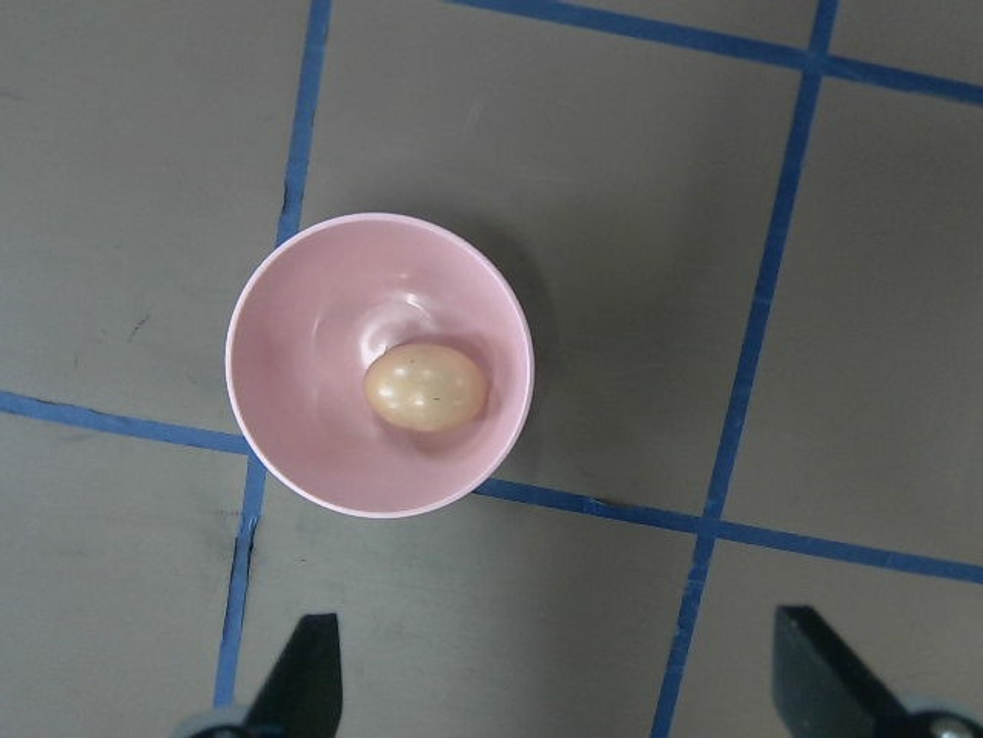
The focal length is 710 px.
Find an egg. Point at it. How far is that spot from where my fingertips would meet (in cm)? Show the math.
Where the fingertips would meet: at (550, 626), depth ≈ 16.0 cm
Egg: at (427, 388), depth ≈ 32.9 cm
Ahead = object depth - fingertip depth = 32.9 - 16.0 = 16.9 cm
Right of the fingertips ≈ -4.4 cm
Down from the fingertips ≈ -4.9 cm
Straight-line distance = √(ahead² + right² + down²) = √(16.9² + (-4.4)² + (-4.9)²) = 18.1 cm
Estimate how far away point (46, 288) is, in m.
0.363
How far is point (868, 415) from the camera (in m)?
0.367
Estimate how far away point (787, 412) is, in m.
0.368
